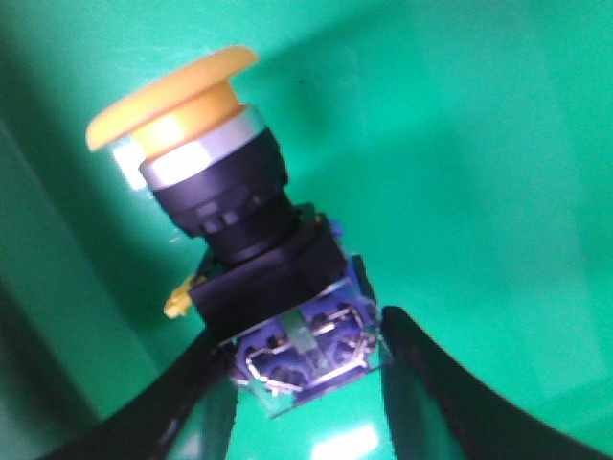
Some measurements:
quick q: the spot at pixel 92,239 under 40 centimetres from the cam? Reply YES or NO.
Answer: YES
